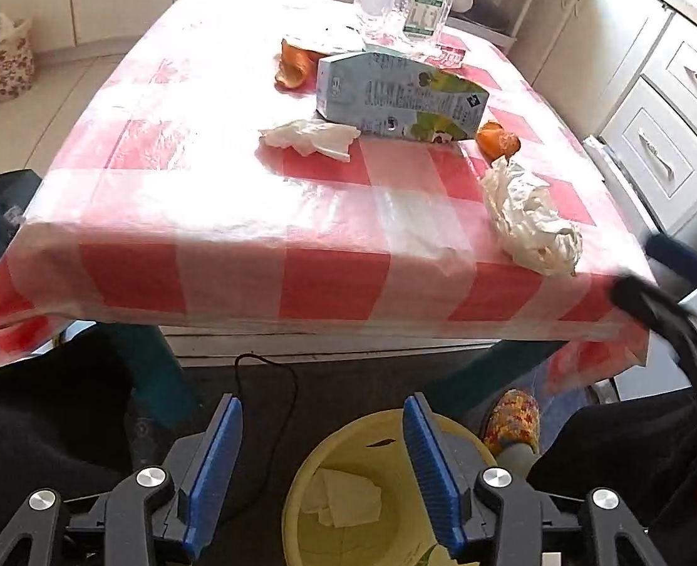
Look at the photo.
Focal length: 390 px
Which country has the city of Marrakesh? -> Morocco
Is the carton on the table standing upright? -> No, it is lying on its side.
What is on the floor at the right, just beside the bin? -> A foot in a colourful patterned slipper
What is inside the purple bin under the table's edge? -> The bin is yellow; it holds crumpled white paper.
i need the depth for the white tissue near (344, 500)
Measure in cm. Return JSON. -> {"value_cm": 48.9}
